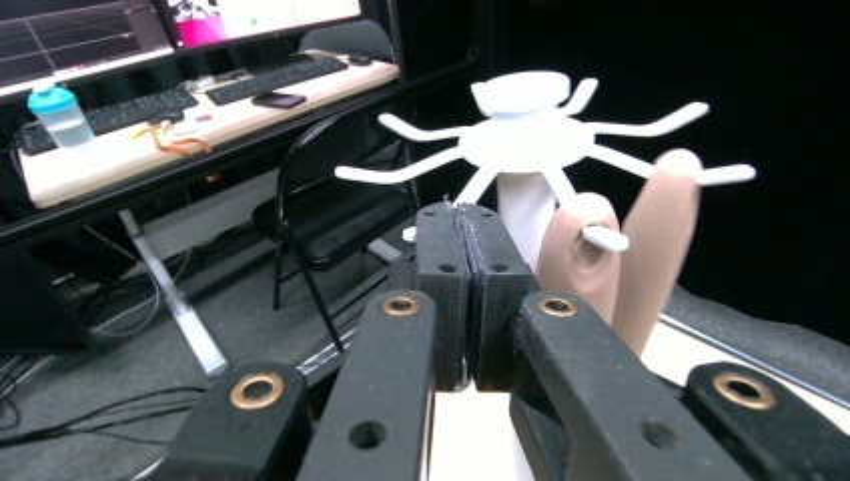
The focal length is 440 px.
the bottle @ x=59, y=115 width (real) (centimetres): 9
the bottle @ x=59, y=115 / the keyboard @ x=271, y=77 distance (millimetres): 599
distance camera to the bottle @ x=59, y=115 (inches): 39
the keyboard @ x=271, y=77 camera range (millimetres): 1420
